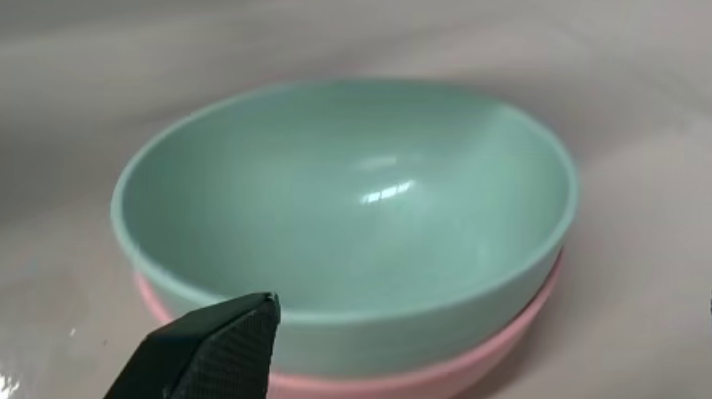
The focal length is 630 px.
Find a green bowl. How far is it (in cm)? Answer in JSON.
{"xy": [403, 210], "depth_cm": 25.1}
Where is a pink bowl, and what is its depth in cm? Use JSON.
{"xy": [395, 396], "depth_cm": 16.9}
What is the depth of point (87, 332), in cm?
23.0
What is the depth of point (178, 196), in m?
0.204
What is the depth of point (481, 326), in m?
0.163
